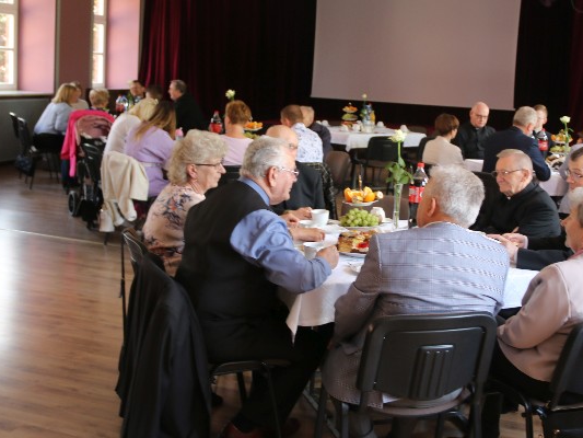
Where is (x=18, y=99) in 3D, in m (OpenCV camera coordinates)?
(-3.49, -1.53, 11.71)

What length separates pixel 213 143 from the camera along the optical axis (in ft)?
13.8

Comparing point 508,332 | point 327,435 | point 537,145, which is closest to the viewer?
point 508,332

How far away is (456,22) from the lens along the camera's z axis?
44.7 feet

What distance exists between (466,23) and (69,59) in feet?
19.0

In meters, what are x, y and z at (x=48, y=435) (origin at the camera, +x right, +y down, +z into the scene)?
(-0.99, 0.88, 3.73)

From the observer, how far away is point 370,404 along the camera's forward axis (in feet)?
9.84

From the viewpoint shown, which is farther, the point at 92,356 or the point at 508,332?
the point at 92,356

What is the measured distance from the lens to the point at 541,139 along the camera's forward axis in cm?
823

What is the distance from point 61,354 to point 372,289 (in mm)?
2293

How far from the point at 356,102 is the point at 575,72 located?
3.47 metres

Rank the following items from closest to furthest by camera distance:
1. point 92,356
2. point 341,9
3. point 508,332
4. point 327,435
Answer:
point 508,332 → point 327,435 → point 92,356 → point 341,9

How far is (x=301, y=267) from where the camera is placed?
329 centimetres

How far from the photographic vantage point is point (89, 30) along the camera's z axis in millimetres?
12806

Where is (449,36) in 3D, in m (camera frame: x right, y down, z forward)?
(2.37, -2.74, 13.70)

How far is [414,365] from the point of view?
286 cm

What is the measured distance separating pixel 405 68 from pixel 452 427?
1067 cm

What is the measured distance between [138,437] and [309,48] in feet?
41.6

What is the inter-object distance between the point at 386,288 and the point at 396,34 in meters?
11.6

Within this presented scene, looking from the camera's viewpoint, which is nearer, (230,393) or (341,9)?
(230,393)

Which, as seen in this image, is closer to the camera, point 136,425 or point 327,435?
point 136,425

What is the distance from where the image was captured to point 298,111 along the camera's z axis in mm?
7441

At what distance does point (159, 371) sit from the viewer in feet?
10.2
